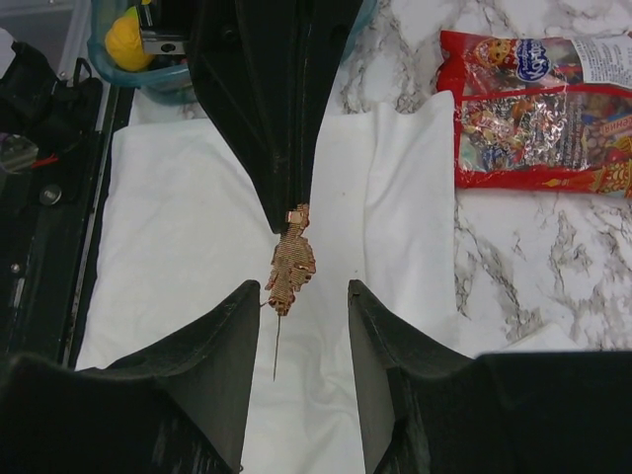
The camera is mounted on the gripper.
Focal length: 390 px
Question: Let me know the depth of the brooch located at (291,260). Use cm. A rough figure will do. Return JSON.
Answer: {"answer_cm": 16}

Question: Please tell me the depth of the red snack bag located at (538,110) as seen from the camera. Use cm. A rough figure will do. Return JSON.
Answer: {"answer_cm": 42}

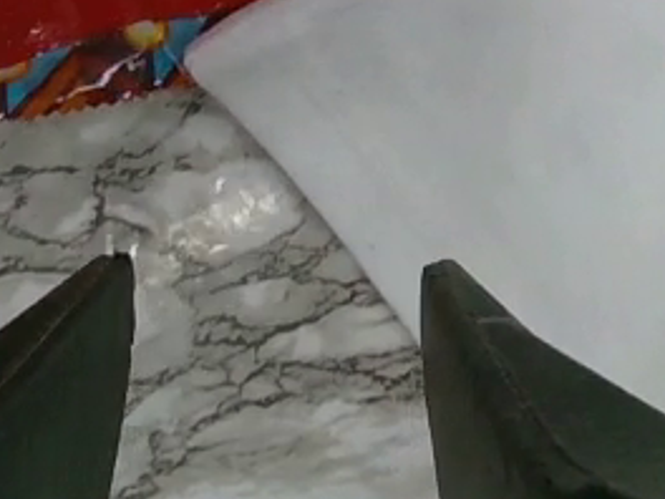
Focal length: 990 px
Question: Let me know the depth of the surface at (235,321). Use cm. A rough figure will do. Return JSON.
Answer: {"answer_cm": 23}

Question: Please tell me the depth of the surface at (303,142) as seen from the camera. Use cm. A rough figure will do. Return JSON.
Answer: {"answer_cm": 20}

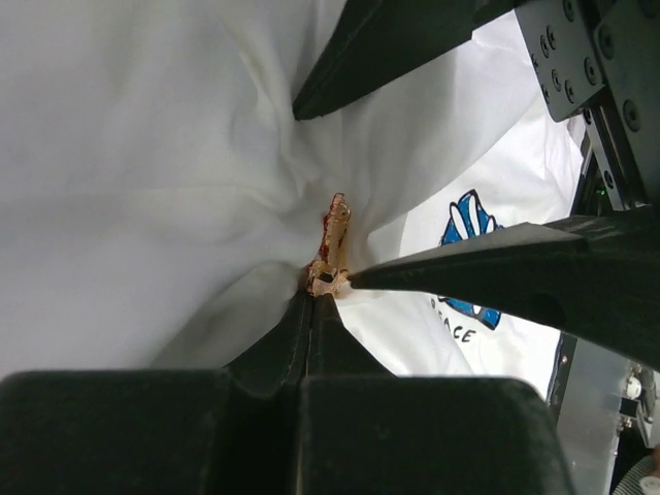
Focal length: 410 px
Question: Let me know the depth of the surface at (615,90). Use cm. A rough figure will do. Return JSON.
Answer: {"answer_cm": 8}

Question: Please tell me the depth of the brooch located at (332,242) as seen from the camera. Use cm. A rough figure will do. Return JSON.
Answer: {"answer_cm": 14}

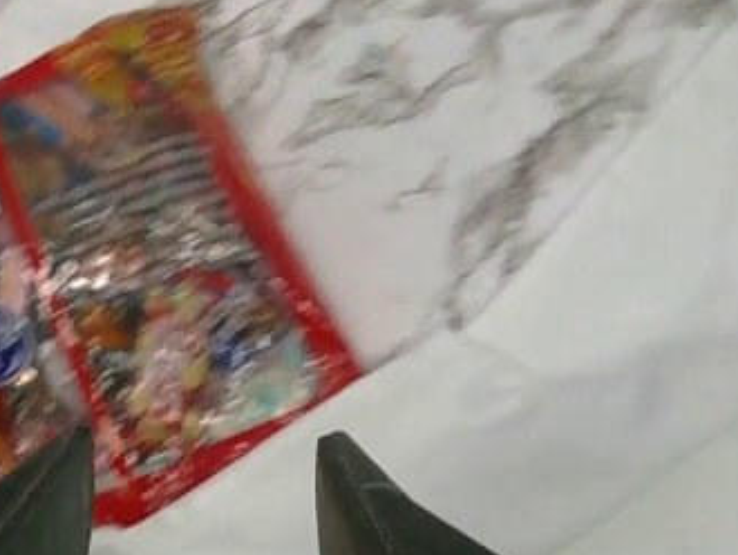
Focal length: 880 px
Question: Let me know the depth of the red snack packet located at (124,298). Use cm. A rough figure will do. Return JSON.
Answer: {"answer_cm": 35}

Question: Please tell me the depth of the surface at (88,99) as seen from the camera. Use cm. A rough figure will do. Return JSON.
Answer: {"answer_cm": 37}

